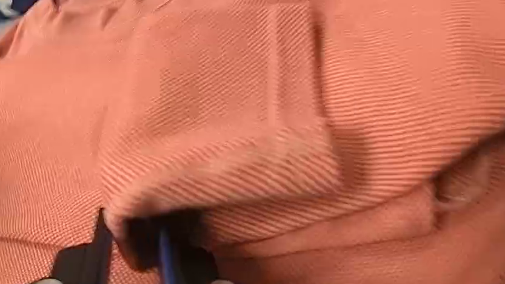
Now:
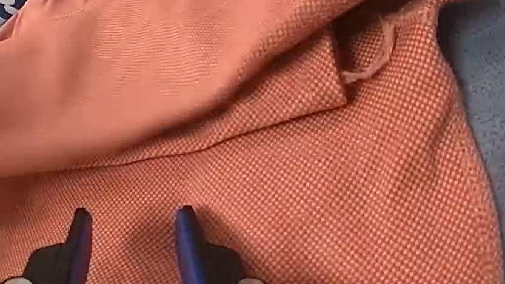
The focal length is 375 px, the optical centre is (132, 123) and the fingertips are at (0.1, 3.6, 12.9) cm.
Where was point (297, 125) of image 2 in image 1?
[381, 247]
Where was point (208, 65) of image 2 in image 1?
[270, 147]
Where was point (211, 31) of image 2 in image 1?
[270, 101]
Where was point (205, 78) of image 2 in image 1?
[268, 163]
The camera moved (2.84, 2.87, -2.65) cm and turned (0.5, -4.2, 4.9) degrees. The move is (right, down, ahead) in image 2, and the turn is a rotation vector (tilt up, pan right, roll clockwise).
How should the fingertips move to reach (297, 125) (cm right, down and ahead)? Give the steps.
Same point in image 1: (381, 247)
Lens distortion: too large to triangulate
Depth ≈ 10.7 cm
Right of the camera ≈ 5.1 cm
Down from the camera ≈ 0.1 cm
Offset = (right, down, depth) - fingertips = (5.1, 0.1, 10.7) - (0.1, 3.6, 12.9) = (5.0, -3.5, -2.2) cm
Would the fingertips close on that exact spot? no
